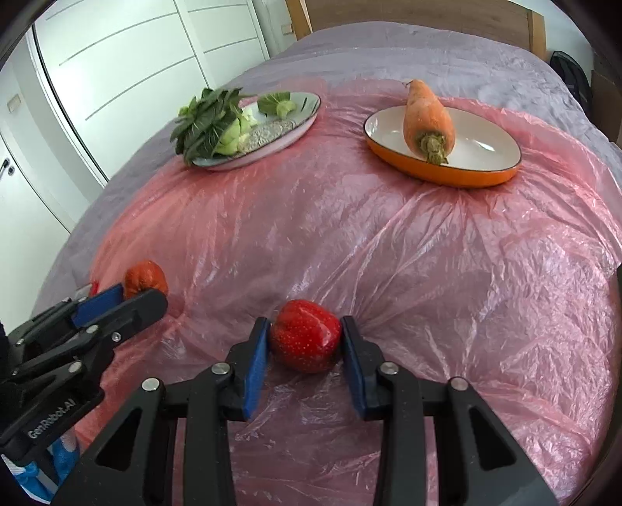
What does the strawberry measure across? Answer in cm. 3.2
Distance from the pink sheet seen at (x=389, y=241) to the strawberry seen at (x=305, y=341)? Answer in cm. 7.7
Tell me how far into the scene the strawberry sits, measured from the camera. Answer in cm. 9.9
